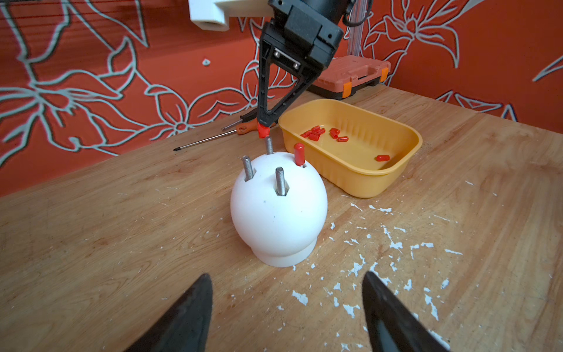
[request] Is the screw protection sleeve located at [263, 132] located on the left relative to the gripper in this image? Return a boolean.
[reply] true
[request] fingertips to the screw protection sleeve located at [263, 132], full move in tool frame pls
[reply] left by 2.5cm, up by 2.1cm and forward by 16.3cm
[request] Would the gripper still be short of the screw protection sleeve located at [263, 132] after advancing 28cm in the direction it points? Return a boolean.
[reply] false
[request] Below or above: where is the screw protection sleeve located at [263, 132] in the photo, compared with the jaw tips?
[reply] above
